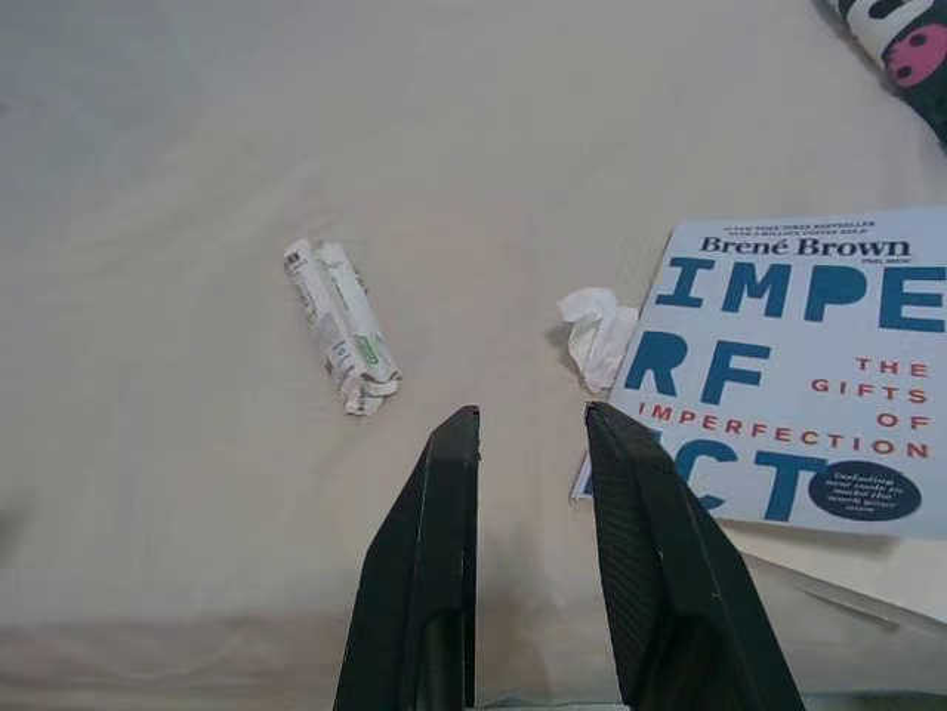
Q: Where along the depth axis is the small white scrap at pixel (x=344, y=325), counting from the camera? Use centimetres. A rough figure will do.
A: About 35 cm from the camera.
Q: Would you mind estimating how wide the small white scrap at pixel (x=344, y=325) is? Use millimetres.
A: Looks like 38 mm.
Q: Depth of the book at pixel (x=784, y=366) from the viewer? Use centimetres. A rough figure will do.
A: About 27 cm from the camera.
